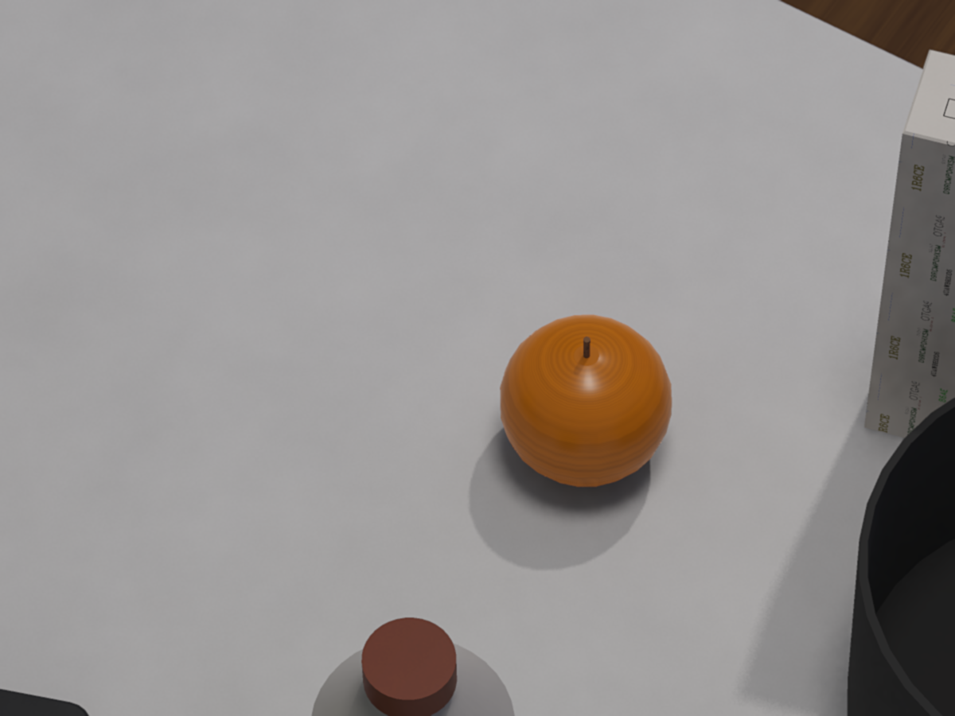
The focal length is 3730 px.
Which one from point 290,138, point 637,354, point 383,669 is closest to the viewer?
point 383,669

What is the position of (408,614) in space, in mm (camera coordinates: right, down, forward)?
(-25, 93, 1349)

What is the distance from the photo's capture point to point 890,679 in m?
1.23

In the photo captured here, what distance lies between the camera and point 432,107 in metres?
1.48

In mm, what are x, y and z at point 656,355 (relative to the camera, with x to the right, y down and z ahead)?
(65, -1, 1359)

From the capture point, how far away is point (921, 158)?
4.108 feet

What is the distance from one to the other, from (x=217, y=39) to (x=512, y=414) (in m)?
0.24

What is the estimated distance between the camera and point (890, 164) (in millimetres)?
1462

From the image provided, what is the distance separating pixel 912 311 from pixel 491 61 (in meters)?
0.25

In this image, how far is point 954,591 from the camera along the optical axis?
53.03 inches

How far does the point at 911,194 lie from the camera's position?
4.165ft

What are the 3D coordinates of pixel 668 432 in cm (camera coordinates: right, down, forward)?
(7.1, 2.8, 139.3)

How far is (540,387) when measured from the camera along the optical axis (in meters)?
1.34

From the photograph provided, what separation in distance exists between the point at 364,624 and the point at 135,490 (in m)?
0.10

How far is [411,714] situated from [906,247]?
257 millimetres

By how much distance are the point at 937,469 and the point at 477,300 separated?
210 mm

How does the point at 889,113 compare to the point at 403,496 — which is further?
the point at 889,113

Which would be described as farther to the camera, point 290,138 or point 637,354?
point 290,138

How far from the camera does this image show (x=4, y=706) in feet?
4.33

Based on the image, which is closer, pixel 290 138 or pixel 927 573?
pixel 927 573

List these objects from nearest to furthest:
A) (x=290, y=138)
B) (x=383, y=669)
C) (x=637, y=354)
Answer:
(x=383, y=669) → (x=637, y=354) → (x=290, y=138)

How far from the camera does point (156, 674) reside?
52.63 inches
